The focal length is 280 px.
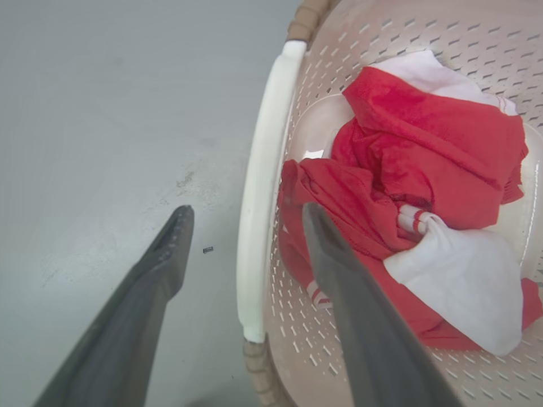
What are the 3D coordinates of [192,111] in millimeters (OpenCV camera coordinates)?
(-80, -94, 276)

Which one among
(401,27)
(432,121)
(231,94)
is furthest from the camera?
(231,94)

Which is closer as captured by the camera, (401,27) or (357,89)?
(401,27)

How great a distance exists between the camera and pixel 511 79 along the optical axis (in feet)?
0.686

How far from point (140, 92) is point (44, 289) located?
0.216m

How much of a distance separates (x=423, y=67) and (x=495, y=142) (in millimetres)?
84

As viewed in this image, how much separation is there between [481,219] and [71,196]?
0.360 m

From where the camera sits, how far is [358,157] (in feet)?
0.793

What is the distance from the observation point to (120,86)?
270mm

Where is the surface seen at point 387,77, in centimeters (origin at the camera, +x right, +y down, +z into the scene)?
(8.8, -9.5, 21.1)

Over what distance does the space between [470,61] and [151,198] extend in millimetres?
288

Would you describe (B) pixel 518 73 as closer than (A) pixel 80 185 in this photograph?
Yes

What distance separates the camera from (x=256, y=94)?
0.891 feet

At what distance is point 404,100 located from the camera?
220mm

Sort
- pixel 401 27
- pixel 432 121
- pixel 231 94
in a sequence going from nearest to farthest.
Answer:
pixel 401 27, pixel 432 121, pixel 231 94

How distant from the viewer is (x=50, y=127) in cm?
25.7

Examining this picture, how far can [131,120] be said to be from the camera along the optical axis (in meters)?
0.272

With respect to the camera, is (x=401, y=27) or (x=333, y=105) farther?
(x=333, y=105)

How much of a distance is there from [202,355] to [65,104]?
28.8 cm

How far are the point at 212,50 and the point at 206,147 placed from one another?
0.100 metres

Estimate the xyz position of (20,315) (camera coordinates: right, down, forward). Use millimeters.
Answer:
(-246, 110, 253)

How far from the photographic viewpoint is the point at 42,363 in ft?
0.828

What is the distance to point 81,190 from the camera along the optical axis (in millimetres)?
262
